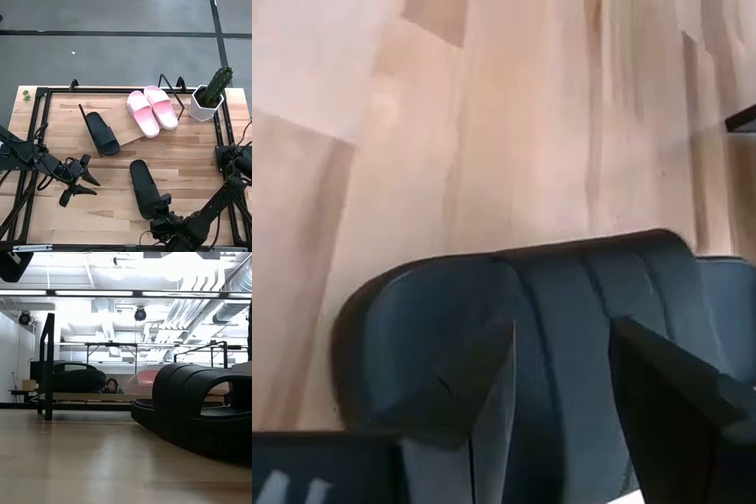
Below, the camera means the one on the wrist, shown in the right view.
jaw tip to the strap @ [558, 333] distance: 4.1 cm
